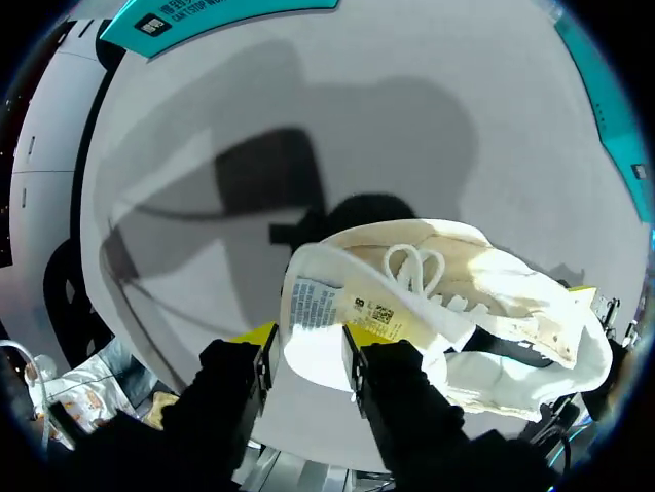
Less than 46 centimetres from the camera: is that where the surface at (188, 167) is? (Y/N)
Y

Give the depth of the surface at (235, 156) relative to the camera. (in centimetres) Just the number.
17.4

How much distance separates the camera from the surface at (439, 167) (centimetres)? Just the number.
14.4

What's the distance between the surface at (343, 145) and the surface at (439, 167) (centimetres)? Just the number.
7.6

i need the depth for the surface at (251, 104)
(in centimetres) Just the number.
16.3

